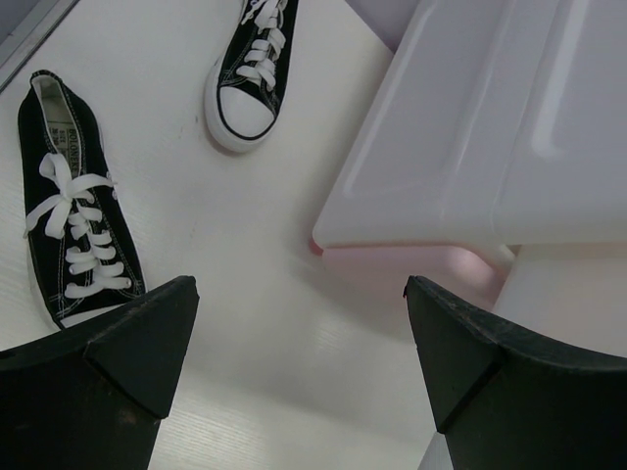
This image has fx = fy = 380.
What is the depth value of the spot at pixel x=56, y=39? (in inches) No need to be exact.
14
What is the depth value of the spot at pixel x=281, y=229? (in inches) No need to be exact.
19
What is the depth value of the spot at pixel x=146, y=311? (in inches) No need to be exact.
4
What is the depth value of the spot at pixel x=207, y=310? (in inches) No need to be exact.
17
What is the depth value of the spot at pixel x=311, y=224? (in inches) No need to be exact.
20
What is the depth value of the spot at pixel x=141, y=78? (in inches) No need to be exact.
16
